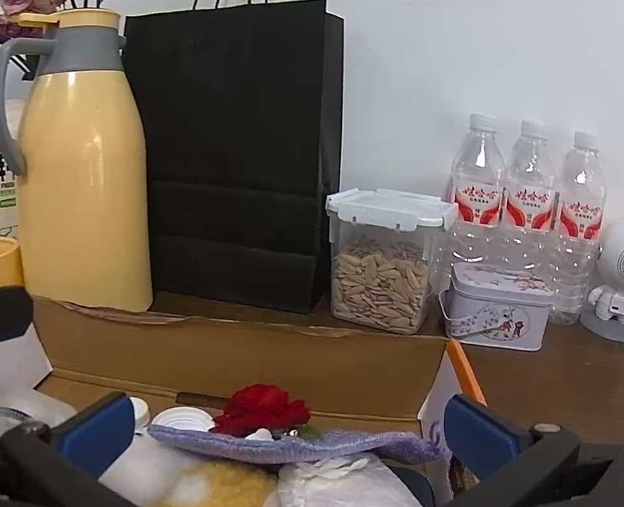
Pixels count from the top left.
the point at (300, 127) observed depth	18 in
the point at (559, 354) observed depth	18 in
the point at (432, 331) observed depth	19 in
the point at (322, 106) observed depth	18 in
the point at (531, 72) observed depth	20 in
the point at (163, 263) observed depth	21 in
